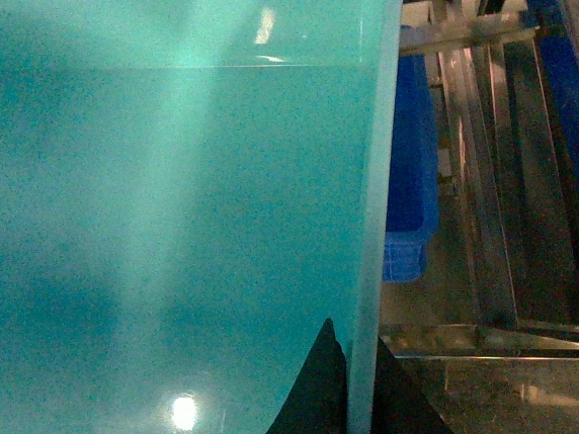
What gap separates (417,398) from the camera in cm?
6.9

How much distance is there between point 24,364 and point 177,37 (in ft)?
0.537

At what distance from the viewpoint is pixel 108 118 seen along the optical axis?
0.211 metres

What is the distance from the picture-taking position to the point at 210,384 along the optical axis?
16.4 centimetres

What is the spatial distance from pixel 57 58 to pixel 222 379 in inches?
7.22

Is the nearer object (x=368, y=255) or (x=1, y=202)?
(x=368, y=255)

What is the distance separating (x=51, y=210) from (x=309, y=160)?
0.127m

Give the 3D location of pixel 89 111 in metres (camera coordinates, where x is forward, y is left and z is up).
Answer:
(0.214, 0.102, 0.054)

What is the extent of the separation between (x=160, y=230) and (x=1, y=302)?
82 mm

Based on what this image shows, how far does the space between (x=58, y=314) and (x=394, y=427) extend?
0.174m

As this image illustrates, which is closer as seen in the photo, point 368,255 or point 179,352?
point 368,255

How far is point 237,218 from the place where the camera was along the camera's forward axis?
18.4 cm

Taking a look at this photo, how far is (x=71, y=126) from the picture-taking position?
0.213 meters

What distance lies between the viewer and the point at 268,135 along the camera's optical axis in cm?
19.1

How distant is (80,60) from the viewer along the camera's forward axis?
21.8cm

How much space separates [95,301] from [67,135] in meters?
0.088

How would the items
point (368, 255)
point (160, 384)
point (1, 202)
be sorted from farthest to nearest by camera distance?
point (1, 202) → point (160, 384) → point (368, 255)

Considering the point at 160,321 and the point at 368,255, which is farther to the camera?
the point at 160,321

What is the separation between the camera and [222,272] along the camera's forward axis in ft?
0.585

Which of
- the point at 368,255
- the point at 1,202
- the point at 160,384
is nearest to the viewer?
the point at 368,255

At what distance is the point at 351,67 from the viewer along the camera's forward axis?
0.187m

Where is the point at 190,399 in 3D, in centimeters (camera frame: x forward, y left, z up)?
(16.3, 4.0, -7.4)

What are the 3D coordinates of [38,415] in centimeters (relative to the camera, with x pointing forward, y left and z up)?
(17.3, 10.6, -8.5)
